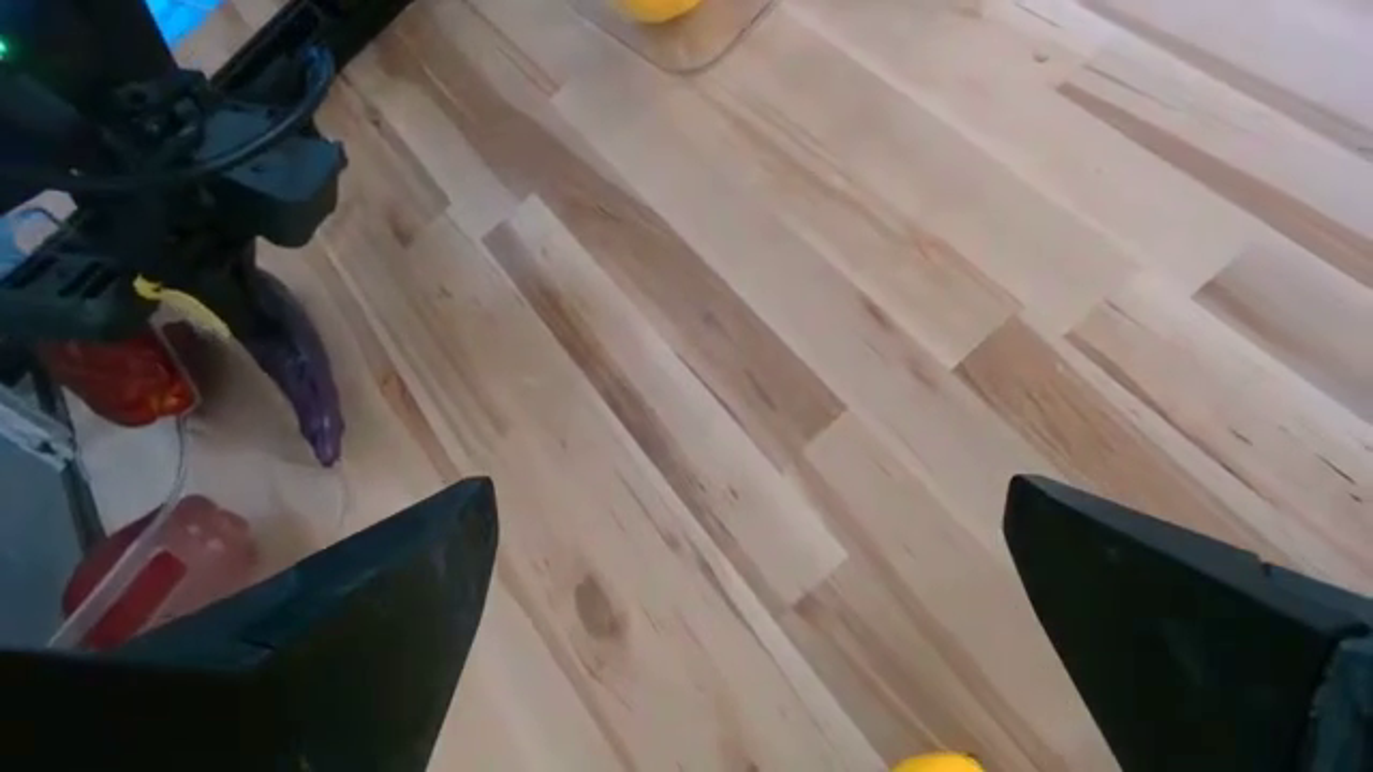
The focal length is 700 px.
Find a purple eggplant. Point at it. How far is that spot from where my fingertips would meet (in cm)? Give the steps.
Where the fingertips would meet: pixel (767, 505), depth ≈ 10.9 cm
Purple eggplant: pixel (288, 352), depth ≈ 40.7 cm
Forward = object depth - fingertip depth = 40.7 - 10.9 = 29.8 cm
Right of the fingertips ≈ -25.3 cm
Down from the fingertips ≈ -3.8 cm
Total distance = sqrt(forward^2 + right^2 + down^2) = sqrt(29.8^2 + (-25.3)^2 + (-3.8)^2) = 39.3 cm
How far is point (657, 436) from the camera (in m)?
0.35
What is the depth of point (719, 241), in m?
0.37
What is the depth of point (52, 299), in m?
0.28
